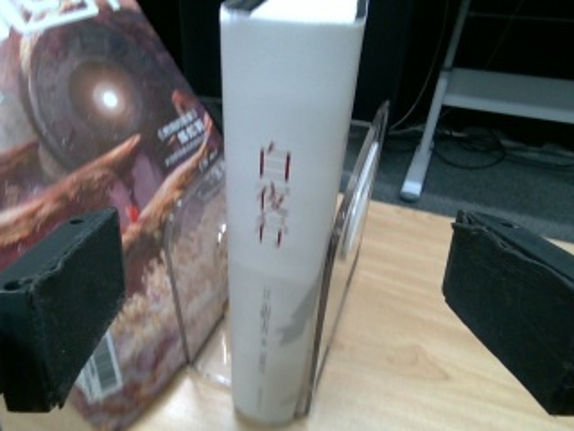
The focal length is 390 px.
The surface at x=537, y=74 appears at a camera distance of 1.545 m.
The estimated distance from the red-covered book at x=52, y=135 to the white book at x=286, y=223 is 0.149 m.
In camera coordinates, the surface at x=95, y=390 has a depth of 0.206 m.
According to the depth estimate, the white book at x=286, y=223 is 0.135 m from the camera.
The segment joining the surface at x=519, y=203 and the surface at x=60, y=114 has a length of 1.644 m.
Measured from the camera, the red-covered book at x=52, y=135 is 0.200 m away.
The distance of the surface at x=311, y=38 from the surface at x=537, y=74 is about 1.784 m.
